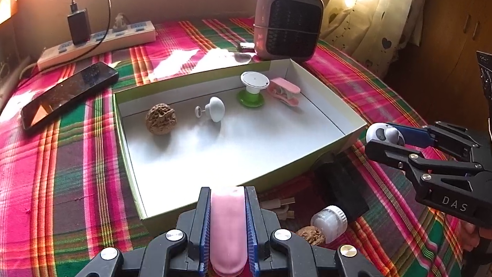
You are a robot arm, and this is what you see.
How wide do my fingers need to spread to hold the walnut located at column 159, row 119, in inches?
1.2 in, roughly.
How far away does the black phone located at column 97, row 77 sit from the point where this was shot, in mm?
I'd say 262 mm.
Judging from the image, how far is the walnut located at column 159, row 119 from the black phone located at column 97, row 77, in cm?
approx 15.7 cm
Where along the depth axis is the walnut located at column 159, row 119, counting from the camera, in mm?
Roughly 196 mm from the viewpoint.
